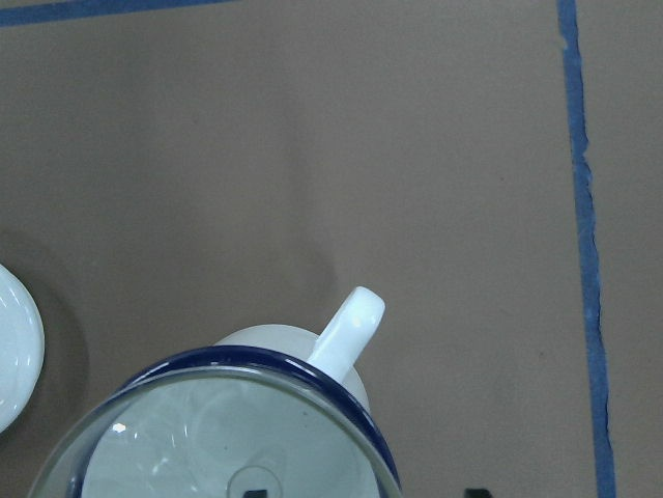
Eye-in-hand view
Operator: What distance is pixel column 469, row 390 from the camera at? (in mm)
Robot: Around 246 mm.
Operator: the camera and pixel column 272, row 285 more than 100 mm apart? Yes or no?
Robot: Yes.
Operator: Find the distance between pixel column 40, row 295 and pixel column 4, row 239. (in mm)
Robot: Around 36 mm.
Operator: Estimate the real-world distance between pixel column 469, row 390 and pixel column 625, row 31. (in mm)
Robot: Around 200 mm.
